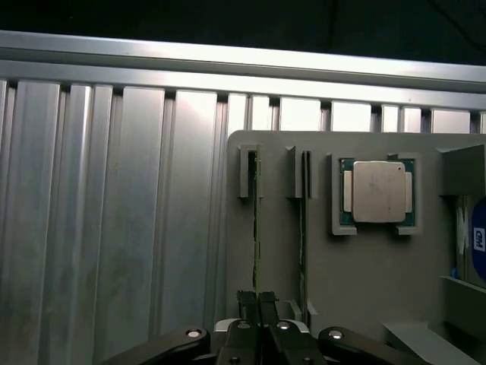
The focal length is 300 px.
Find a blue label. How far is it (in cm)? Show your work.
Location: (478, 220)
Edges: (478, 201), (478, 274)
Apparent span = 274 - 201 = 73 px
Real span ≈ 4.8 cm
Depth = focal length × real span / apparent span = 300 × 4.8 / 73 = 19.7 cm
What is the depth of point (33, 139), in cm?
22.1
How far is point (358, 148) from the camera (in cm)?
22.2
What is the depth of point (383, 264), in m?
0.218
